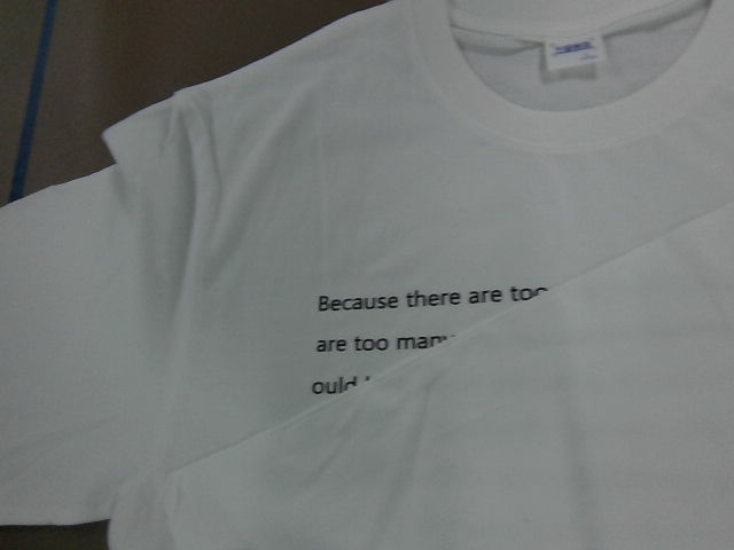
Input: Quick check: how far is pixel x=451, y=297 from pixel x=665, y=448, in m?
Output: About 0.123 meters
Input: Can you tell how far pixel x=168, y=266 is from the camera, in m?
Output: About 0.324 meters
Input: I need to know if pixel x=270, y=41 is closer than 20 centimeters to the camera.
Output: Nope
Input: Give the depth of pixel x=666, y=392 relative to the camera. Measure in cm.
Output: About 25.2 centimeters
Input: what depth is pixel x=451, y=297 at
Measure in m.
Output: About 0.285 meters
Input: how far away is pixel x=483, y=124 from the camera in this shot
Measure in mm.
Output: About 303 millimeters
